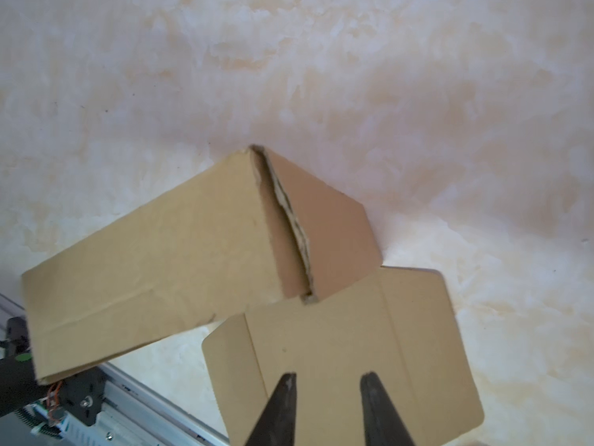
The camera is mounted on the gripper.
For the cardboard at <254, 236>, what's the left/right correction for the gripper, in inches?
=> Roughly 0.9 in left.
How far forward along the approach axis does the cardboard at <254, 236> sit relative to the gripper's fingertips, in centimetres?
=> That'd be 1.3 cm.
